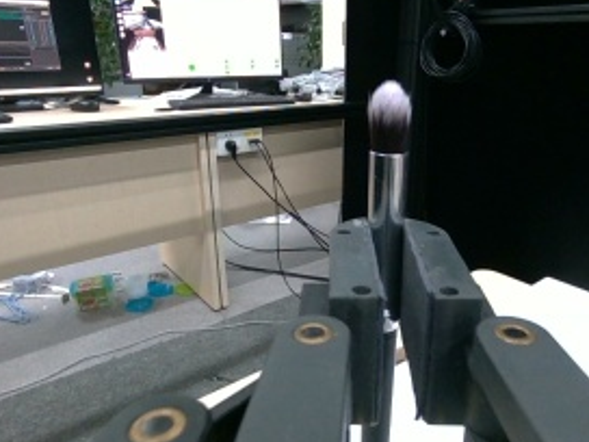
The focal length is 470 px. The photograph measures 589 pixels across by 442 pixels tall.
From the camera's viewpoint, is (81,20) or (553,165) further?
(81,20)

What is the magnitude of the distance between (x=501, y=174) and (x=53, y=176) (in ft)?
4.076

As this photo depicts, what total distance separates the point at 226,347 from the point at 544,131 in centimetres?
118.3

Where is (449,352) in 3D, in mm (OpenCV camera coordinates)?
(27, 23, 78)

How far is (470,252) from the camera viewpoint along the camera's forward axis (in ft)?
4.509

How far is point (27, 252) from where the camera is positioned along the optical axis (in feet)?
4.644

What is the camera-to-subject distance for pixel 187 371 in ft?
4.940

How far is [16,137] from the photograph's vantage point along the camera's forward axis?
2.883 ft

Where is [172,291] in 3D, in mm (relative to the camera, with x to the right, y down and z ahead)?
(-491, 287, 1975)

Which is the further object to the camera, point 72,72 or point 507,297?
point 72,72

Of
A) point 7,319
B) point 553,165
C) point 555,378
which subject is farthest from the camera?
point 7,319

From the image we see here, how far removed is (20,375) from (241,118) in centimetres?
108.3

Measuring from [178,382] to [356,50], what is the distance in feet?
3.621

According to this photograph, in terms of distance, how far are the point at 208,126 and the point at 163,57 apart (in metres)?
0.826

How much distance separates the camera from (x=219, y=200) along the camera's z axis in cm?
166.5

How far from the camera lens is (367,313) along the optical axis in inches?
3.13

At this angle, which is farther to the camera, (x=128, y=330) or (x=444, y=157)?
(x=128, y=330)

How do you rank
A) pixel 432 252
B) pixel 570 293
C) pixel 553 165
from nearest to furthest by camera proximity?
pixel 432 252, pixel 570 293, pixel 553 165

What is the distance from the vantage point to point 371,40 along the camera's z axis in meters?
1.286

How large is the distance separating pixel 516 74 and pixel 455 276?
4.113 ft

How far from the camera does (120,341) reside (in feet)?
5.501

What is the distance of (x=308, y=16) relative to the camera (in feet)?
13.465

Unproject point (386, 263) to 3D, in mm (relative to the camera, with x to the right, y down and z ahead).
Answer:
(22, 10, 109)
